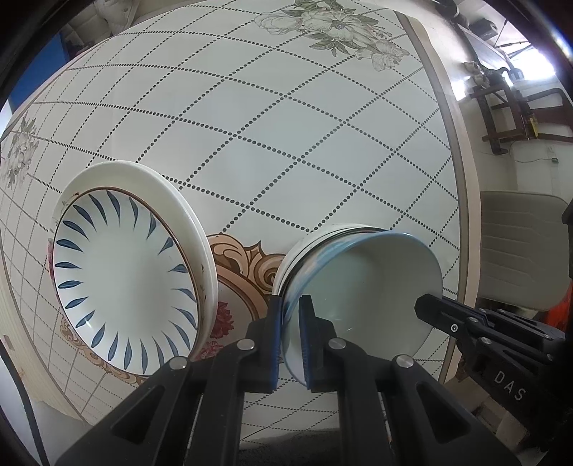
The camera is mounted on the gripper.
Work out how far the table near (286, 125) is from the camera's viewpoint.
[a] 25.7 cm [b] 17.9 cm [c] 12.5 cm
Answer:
b
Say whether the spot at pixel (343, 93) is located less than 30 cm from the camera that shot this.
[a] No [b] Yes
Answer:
b
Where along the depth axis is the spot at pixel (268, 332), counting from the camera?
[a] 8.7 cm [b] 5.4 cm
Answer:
a
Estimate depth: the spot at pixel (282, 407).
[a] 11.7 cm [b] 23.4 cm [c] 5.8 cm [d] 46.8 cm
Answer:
b
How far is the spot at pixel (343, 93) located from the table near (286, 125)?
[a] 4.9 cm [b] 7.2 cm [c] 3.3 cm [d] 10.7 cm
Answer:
b
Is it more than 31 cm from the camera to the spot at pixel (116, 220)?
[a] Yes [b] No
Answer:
b
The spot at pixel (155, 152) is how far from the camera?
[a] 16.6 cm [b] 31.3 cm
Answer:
a
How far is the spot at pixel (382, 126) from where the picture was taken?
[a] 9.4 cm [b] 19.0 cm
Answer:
b
